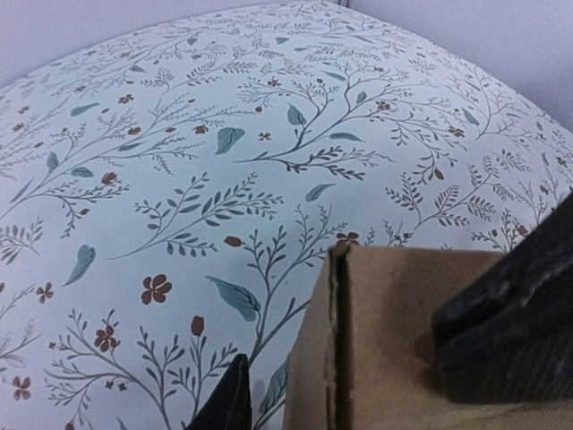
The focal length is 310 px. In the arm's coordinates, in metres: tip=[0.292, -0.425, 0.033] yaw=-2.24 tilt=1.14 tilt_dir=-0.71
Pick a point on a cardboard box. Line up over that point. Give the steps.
Cardboard box: at (363, 374)
Where the gripper would land: (284, 368)
Gap right in the image: about 0.006 m
Gap up in the image: about -0.012 m
Image right, in the arm's axes = (cos(yaw), sin(yaw)) = (cos(-2.24), sin(-2.24)) = (-0.620, -0.784)
Image up, in the arm's axes = (-sin(yaw), cos(yaw)) = (0.784, -0.620)
Move = gap right * image right + gap up * image up = 0.006 * (-0.620, -0.784) + (-0.012) * (0.784, -0.620) = (-0.013, 0.003) m
New position = tip + move = (0.292, -0.425) + (-0.013, 0.003) = (0.279, -0.422) m
Distance to move = sqrt((-0.013)^2 + 0.003^2) = 0.013 m
Already lined up (within 0.02 m)? 0.013 < 0.02, so yes
